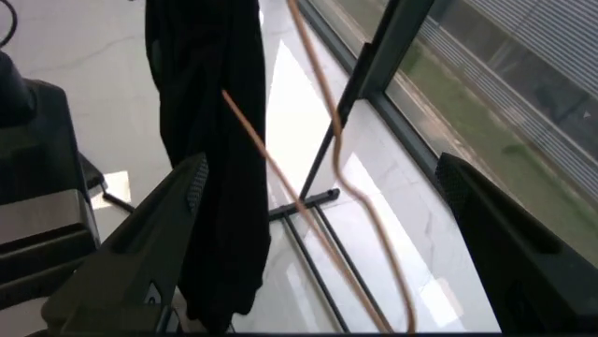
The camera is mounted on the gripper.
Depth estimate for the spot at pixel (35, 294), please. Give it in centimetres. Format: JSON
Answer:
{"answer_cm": 30.5}
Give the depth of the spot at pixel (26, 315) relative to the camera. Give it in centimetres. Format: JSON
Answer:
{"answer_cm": 28.4}
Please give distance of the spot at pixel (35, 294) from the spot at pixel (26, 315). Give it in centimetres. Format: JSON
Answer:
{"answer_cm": 2.6}
